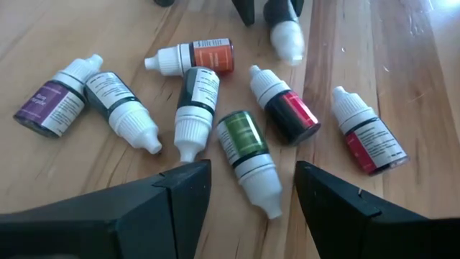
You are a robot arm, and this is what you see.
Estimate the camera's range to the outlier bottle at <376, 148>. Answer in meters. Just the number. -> 0.105
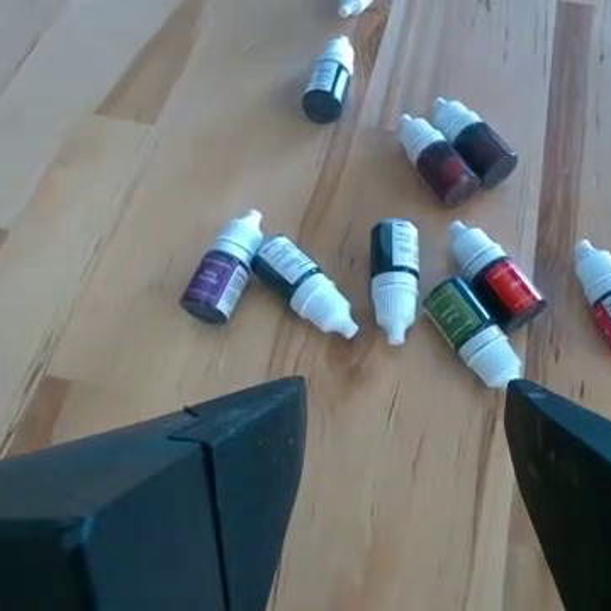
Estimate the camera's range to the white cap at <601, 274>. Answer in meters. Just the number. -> 0.208
